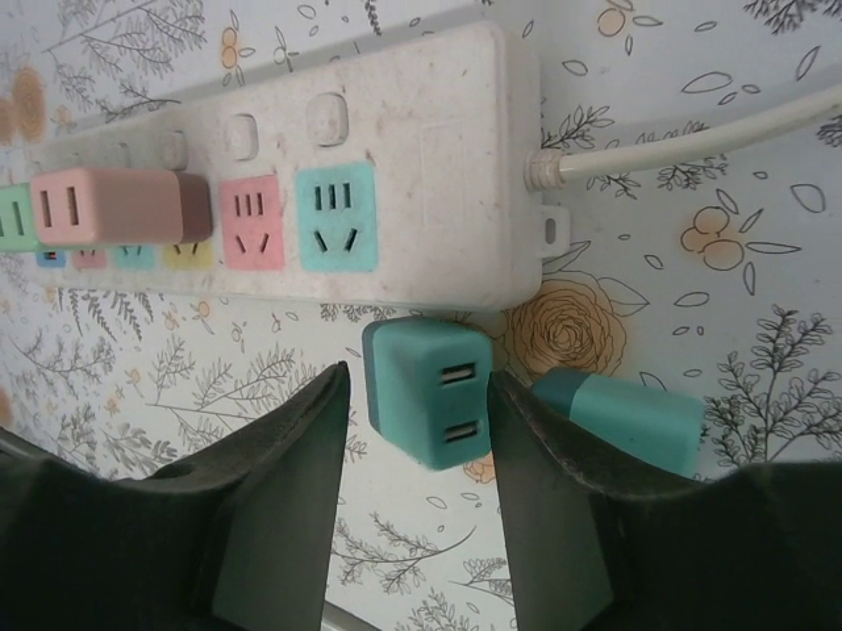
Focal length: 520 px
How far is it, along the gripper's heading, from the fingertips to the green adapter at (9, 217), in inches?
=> 2.8 inches
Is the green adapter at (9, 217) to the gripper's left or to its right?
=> left
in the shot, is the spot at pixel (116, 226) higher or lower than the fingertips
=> higher
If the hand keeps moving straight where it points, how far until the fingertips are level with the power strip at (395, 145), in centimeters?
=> 5.4 centimeters
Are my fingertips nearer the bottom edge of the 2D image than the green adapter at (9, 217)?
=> yes
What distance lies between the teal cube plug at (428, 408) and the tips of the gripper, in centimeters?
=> 1.0 centimeters
